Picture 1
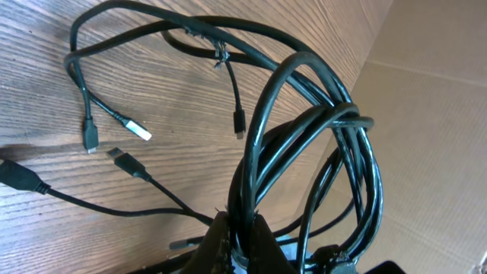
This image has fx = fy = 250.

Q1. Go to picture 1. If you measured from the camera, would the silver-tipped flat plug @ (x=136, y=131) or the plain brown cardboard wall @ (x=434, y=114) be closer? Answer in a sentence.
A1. Between the silver-tipped flat plug @ (x=136, y=131) and the plain brown cardboard wall @ (x=434, y=114), the lens is nearest to the silver-tipped flat plug.

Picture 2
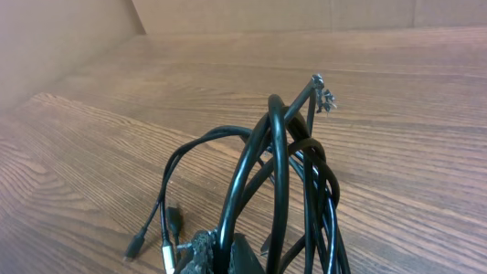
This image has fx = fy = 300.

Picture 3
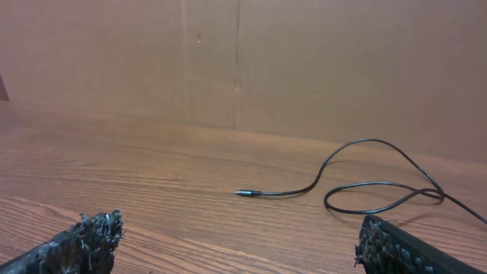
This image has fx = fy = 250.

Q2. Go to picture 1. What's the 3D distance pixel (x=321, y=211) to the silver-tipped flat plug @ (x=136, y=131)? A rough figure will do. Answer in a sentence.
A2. Going straight from pixel (x=321, y=211) to the silver-tipped flat plug @ (x=136, y=131) covers 0.65 metres.

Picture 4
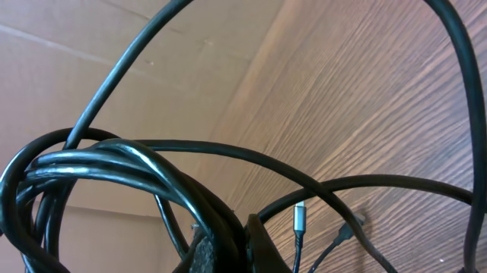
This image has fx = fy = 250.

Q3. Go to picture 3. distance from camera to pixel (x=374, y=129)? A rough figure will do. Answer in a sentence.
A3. The depth of pixel (x=374, y=129) is 0.57 metres.

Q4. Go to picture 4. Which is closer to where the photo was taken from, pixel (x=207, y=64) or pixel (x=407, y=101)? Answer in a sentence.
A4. In the depth comparison of pixel (x=207, y=64) and pixel (x=407, y=101), the closer one is pixel (x=407, y=101).

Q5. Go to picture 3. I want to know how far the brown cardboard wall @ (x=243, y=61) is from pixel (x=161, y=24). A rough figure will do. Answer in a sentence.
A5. The Euclidean distance from the brown cardboard wall @ (x=243, y=61) to pixel (x=161, y=24) measures 0.23 metres.

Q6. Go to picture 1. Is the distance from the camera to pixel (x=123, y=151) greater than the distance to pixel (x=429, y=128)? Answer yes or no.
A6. No.

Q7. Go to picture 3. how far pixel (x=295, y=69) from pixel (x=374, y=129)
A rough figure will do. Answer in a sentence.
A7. As the crow flies, pixel (x=295, y=69) to pixel (x=374, y=129) is 0.23 metres.

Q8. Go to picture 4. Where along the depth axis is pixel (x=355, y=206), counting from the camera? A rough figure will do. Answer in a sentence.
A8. Pixel (x=355, y=206) sits 0.26 metres from the camera.

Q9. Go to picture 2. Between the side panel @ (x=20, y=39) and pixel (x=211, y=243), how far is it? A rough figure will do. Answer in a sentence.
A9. The vector from pixel (x=211, y=243) to the side panel @ (x=20, y=39) has a length of 0.96 metres.

